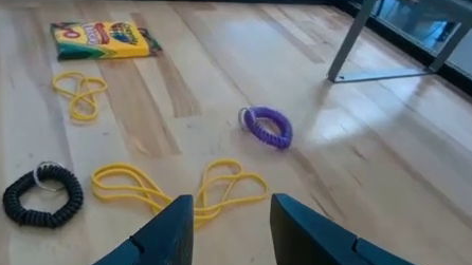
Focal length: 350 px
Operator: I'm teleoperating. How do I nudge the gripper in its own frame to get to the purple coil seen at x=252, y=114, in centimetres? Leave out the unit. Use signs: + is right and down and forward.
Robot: [3.2, 2.3, 22.4]
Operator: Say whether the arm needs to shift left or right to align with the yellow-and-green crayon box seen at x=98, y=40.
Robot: left
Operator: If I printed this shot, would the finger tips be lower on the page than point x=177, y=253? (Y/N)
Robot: N
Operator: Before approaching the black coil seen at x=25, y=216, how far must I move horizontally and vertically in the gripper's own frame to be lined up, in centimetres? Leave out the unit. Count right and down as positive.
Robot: [-12.4, 5.6]
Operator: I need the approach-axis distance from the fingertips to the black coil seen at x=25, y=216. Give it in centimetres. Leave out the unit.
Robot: 9.3
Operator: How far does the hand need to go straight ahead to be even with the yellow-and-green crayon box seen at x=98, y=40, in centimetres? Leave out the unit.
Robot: 31.0
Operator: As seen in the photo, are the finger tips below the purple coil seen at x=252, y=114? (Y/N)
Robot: Y
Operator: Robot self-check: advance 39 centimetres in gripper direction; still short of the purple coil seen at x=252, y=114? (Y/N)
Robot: N
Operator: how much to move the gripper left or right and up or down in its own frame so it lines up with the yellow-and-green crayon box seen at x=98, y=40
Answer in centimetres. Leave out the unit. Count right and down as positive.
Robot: [-13.2, -4.1]
